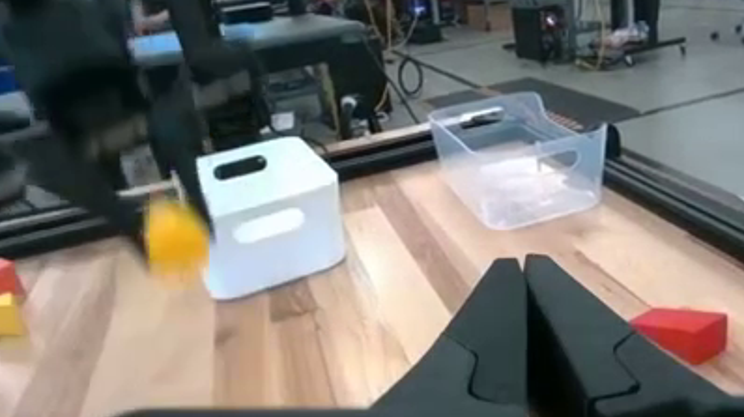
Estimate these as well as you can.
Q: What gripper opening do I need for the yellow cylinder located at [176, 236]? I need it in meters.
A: 0.034 meters
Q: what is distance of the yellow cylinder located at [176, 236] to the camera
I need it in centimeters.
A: 31.3 centimeters
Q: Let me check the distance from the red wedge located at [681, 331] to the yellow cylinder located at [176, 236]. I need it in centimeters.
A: 30.1 centimeters
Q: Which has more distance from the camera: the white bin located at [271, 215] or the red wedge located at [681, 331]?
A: the white bin
